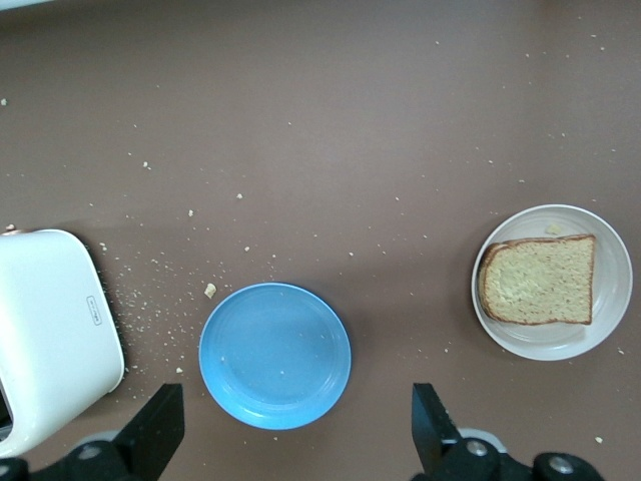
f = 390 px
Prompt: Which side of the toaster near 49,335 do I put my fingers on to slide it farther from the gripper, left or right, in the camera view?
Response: Right

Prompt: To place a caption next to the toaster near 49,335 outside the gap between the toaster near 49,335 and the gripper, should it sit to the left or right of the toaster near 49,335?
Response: Left

